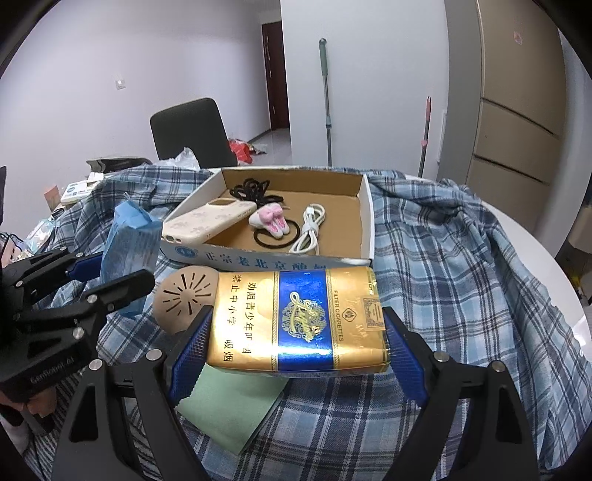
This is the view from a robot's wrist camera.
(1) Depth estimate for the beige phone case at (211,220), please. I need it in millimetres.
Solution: Maybe 244mm.
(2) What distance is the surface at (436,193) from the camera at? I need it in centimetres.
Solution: It's 26.7cm away.
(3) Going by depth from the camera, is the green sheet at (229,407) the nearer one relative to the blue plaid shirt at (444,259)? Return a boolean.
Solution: true
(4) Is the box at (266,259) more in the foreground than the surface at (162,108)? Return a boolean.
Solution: true
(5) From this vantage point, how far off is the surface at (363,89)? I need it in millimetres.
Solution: Approximately 1010mm.
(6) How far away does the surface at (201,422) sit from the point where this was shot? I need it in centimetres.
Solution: The depth is 11.5cm.
